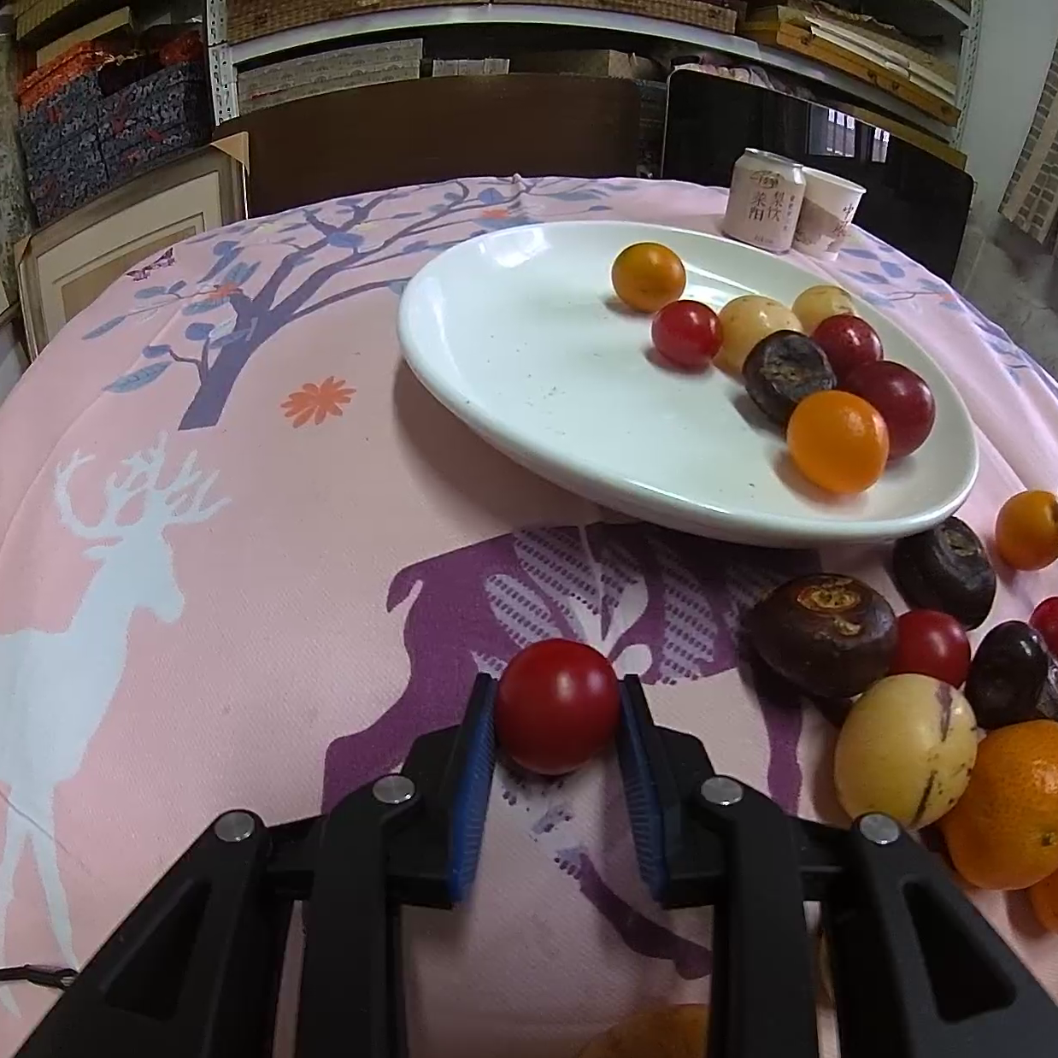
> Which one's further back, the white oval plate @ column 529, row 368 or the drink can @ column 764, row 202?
the drink can
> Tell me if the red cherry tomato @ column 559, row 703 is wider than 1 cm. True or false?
true
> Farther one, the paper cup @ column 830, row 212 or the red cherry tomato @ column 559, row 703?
the paper cup
